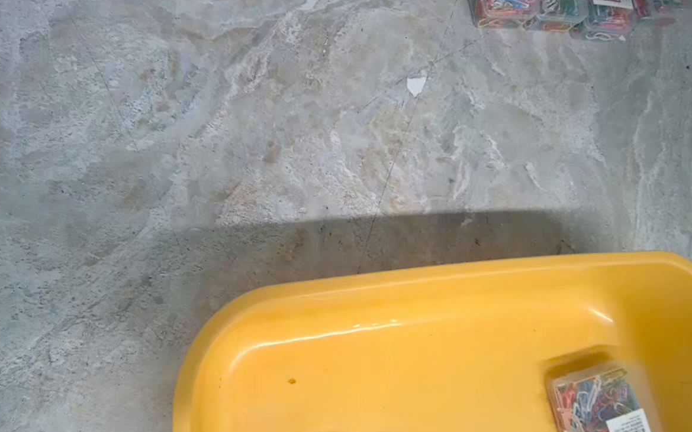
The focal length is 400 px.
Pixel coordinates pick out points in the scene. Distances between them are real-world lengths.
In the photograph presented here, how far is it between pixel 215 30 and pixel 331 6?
0.098m

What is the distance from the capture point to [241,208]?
0.264 metres

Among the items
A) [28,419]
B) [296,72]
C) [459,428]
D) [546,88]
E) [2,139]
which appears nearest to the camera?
[28,419]

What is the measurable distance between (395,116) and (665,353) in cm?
25.5

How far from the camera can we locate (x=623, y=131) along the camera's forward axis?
414 mm

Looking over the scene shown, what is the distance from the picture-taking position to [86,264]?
22.1 centimetres

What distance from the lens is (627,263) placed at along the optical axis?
0.270m

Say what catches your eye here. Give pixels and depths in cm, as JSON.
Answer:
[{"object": "storage box", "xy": [413, 314], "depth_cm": 27.8}]

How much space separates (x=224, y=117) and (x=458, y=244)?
196mm

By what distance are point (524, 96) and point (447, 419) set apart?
0.267 m

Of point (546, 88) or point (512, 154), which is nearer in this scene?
point (512, 154)

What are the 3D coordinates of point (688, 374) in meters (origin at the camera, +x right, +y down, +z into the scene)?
(0.235, 0.105, 0.302)

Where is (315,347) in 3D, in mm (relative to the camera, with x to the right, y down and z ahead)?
(-21, 81, 252)

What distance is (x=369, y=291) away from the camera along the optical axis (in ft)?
0.693

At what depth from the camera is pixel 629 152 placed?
410 millimetres

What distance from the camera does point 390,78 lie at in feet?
1.103

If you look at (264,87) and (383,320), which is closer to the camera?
(383,320)

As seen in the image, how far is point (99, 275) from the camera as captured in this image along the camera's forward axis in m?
0.222
